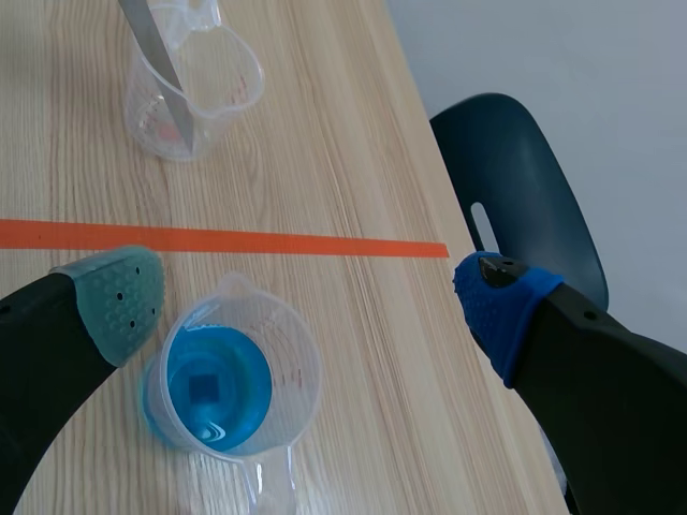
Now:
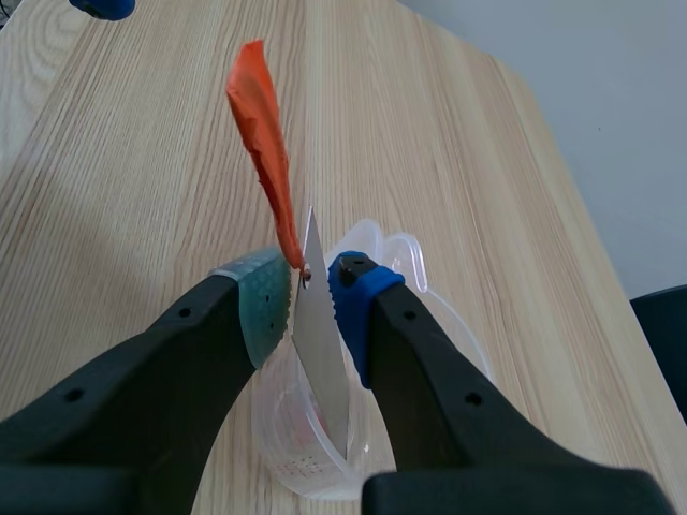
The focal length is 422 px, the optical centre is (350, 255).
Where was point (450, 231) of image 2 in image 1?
[274, 32]
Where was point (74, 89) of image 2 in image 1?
out of view
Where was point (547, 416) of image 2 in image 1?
[343, 151]
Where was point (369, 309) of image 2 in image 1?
on the gripper
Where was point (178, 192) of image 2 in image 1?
out of view
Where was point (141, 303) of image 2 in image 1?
[31, 42]
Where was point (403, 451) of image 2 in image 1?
on the gripper
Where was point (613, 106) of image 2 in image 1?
out of view
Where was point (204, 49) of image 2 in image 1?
out of view
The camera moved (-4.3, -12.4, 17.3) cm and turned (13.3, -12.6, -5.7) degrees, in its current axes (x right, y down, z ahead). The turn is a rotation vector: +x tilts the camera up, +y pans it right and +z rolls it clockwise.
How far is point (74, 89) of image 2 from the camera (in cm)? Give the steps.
Same point in image 1: out of view, so can't triangulate
Depth by eye ≈ 26.0 cm
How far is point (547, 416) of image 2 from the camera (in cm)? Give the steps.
Same point in image 1: (343, 151)
Lens distortion: small
Without the rotation = (343, 151) rotated by (-13.3, 12.6, 5.7) degrees = (442, 254)
Shift in y = 254 - 416 = -162 px
Pixels from centre = 254 - 255 = -1 px
Depth = (focal length · move down - pixels from centre · move ahead) / shift = (422 · (-12.4) - (-1) · 17.3) / (-162) = (-5232.8 - (-17.3)) / (-162) = -5215.5 / (-162) = 32.2 cm
